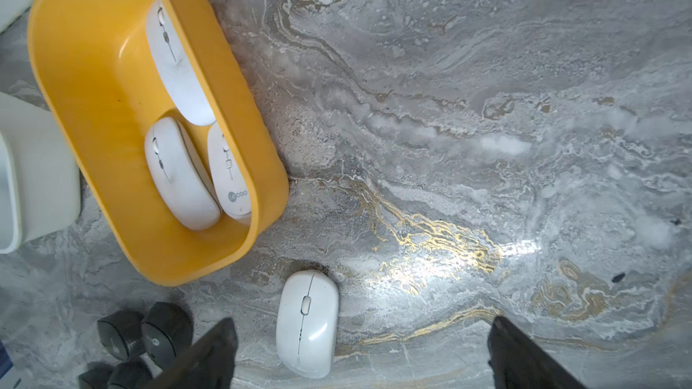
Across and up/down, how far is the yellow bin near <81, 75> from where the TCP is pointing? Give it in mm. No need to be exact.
279 millimeters left; 61 millimeters up.

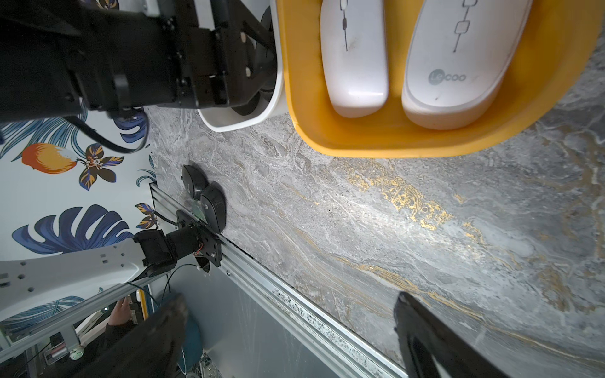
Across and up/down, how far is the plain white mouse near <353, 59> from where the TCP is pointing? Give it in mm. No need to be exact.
47 millimeters right; 97 millimeters up.

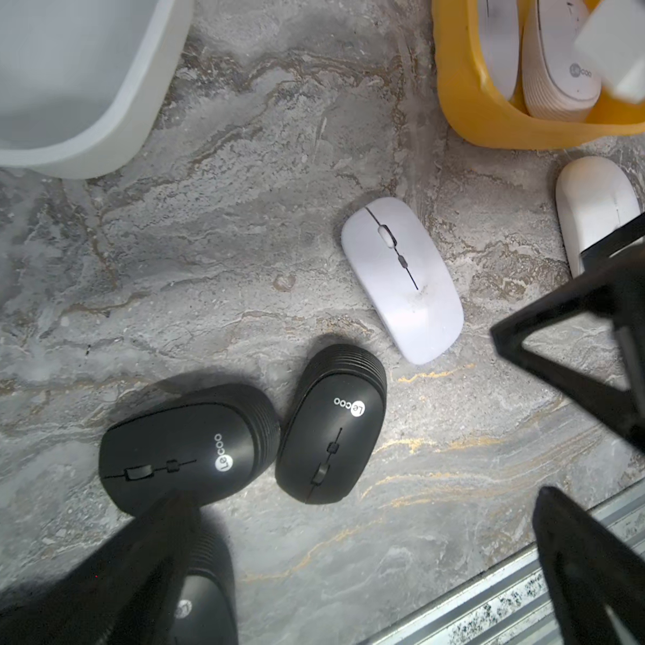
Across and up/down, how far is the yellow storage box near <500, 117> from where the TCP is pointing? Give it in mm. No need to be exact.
80 millimeters right; 86 millimeters up.

